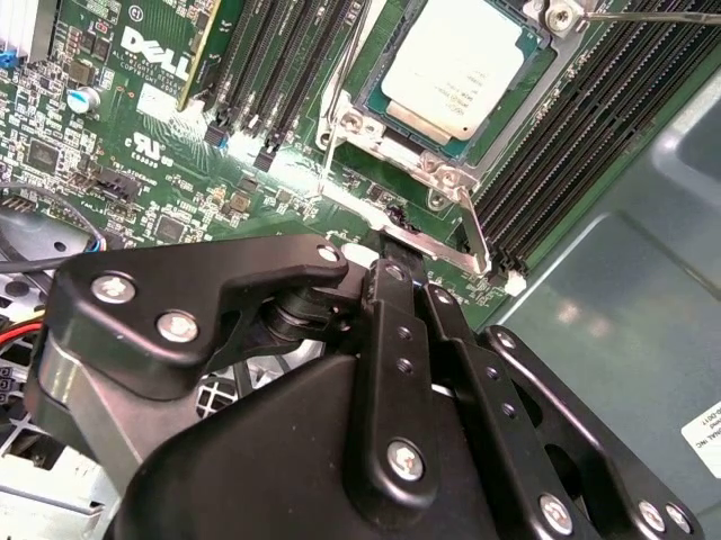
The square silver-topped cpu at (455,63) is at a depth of 16.4 centimeters.
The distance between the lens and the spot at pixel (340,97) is 17.5 centimeters.
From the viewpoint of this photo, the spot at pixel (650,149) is 18.6 centimeters away.
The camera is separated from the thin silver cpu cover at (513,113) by 17.9 centimeters.
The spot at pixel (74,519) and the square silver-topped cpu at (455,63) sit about 24.5 centimeters from each other.
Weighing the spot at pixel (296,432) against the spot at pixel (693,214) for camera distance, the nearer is the spot at pixel (296,432).
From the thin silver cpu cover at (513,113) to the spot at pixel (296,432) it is 16.0 centimeters.
